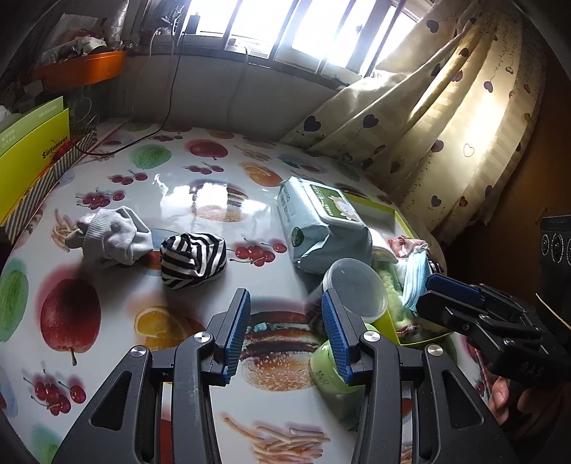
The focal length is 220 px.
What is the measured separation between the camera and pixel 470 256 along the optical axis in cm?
76.9

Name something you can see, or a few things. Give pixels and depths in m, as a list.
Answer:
- striped sock (193, 260): 0.186 m
- grey sock (114, 237): 0.164 m

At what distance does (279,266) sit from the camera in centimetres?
26.2

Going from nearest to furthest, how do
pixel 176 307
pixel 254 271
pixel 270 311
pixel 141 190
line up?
pixel 176 307 → pixel 270 311 → pixel 254 271 → pixel 141 190

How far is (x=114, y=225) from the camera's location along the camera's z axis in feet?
0.55

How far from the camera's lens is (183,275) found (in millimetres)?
177

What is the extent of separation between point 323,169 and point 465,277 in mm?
886

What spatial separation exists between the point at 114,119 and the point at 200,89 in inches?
10.50

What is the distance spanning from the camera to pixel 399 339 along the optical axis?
209 mm

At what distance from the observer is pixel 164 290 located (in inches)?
7.42

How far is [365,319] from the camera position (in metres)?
0.17

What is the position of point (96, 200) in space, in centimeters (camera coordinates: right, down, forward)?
(-26.4, -5.6, 22.2)

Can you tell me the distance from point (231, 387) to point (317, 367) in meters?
0.08

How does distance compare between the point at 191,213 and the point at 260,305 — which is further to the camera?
the point at 191,213

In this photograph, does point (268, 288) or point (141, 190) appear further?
point (141, 190)

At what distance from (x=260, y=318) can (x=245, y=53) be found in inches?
24.29

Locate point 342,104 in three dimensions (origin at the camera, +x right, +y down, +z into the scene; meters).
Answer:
(0.162, -0.375, 0.511)

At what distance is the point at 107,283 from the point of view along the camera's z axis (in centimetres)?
16.5
